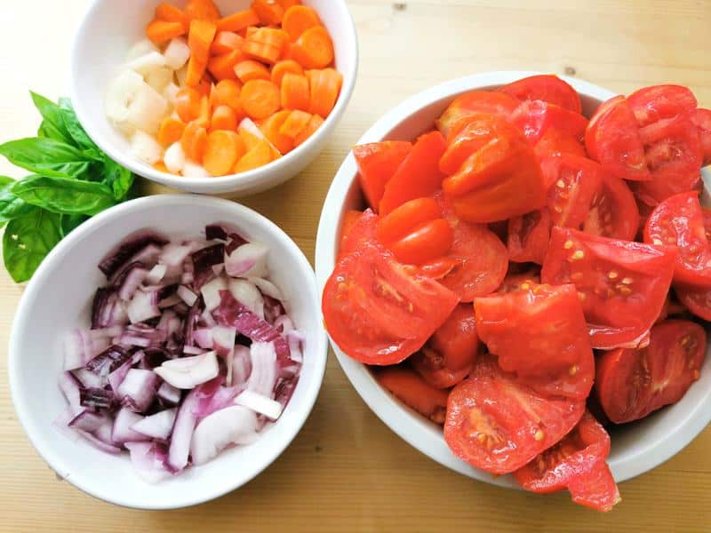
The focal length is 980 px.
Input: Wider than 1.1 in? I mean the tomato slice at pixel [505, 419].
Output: yes
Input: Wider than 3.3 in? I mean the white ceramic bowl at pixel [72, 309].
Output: yes
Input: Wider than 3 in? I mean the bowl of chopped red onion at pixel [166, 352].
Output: yes
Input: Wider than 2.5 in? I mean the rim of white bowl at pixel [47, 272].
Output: yes
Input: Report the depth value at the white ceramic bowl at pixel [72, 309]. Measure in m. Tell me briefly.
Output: The distance from the camera to the white ceramic bowl at pixel [72, 309] is 0.445 m.
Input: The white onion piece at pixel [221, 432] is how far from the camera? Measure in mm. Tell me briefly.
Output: The depth of the white onion piece at pixel [221, 432] is 425 mm.
